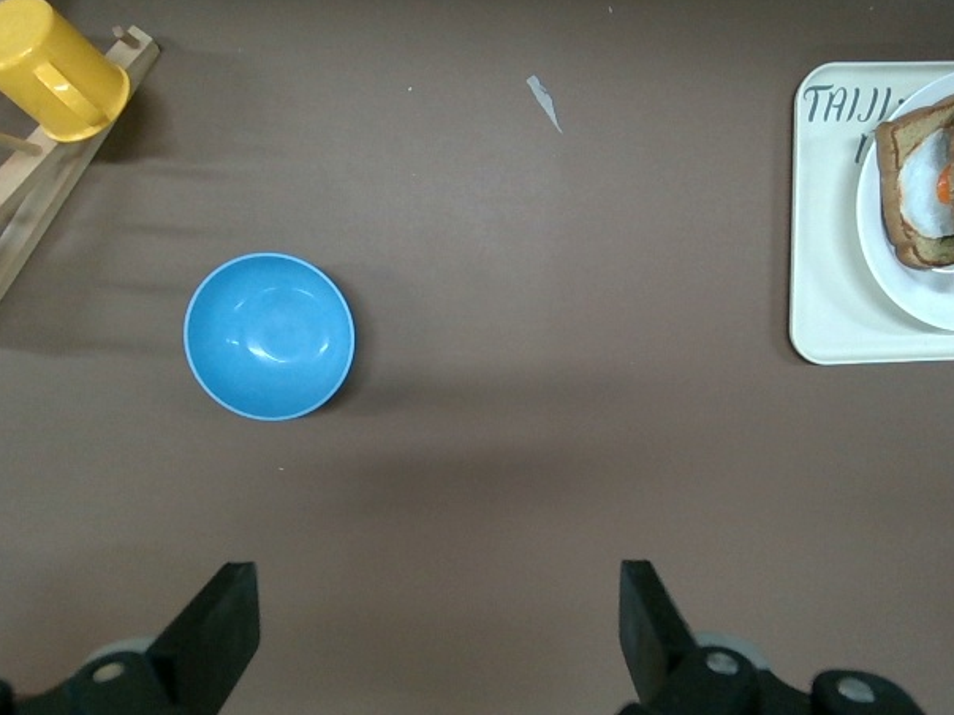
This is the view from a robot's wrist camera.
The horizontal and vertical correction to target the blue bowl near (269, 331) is 17.1cm left and 4.0cm up.
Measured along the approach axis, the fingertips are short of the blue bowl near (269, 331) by 36.6cm.
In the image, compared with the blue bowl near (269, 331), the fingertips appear lower.
